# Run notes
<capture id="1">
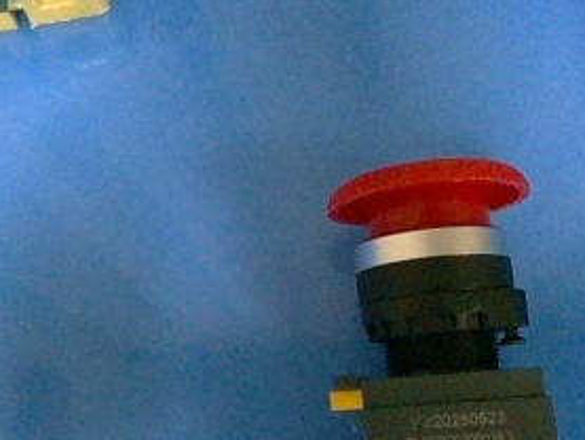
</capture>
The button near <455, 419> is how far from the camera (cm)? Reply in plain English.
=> Along the camera's viewing axis, the button near <455, 419> is 14.3 centimeters out.
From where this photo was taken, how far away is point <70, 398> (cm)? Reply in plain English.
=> The camera sees point <70, 398> at a depth of 17.9 centimeters.
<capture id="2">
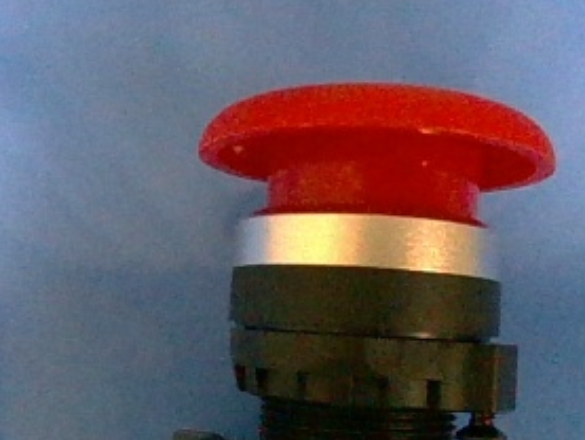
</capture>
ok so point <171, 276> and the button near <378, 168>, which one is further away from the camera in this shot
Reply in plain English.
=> Depth comparison of point <171, 276> and the button near <378, 168>: the farther is point <171, 276>.
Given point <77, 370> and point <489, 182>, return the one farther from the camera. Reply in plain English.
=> Given point <77, 370> and point <489, 182>, the farther one from the lens is point <77, 370>.
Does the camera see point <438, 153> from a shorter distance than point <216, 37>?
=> yes
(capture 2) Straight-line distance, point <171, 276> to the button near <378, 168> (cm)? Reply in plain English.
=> In the real scene, point <171, 276> and the button near <378, 168> are separated by 4.5 centimeters, point to point.
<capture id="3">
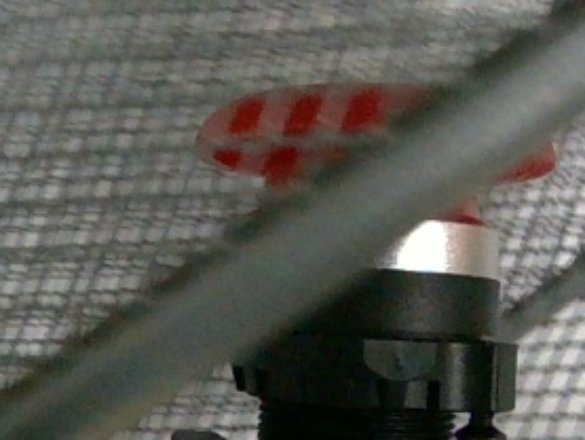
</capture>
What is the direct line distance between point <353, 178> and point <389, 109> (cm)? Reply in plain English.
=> From point <353, 178> to point <389, 109> it is 1.0 centimeters.
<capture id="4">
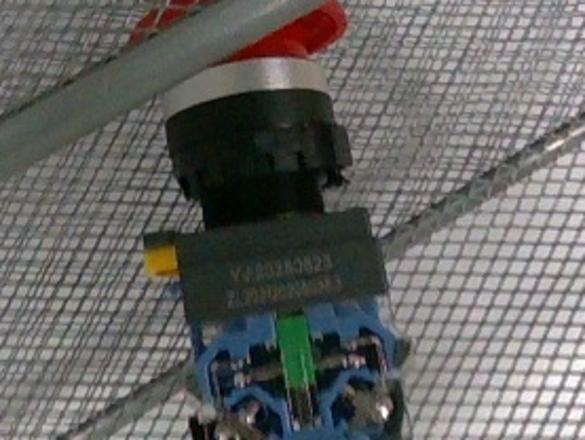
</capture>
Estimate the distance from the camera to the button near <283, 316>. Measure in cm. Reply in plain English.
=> The distance from the camera to the button near <283, 316> is 13.7 centimeters.
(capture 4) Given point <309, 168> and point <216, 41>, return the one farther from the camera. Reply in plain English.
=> As for point <309, 168> and point <216, 41>, the farther away is point <309, 168>.
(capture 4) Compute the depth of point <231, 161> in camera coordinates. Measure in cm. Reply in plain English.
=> Point <231, 161> has a depth from the camera of 14.1 centimeters.
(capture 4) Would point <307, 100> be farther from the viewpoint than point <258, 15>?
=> yes
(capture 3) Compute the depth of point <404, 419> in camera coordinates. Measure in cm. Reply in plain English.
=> From where the picture was taken, point <404, 419> is about 8.3 centimeters away.
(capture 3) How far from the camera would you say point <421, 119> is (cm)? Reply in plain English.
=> The distance from the camera to point <421, 119> is 9.7 centimeters.
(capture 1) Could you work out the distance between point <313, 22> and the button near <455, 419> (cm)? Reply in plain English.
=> Point <313, 22> and the button near <455, 419> sit about 10.1 centimeters from each other.
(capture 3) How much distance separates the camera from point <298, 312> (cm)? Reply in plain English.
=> The distance between the lens and point <298, 312> is 8.4 centimeters.
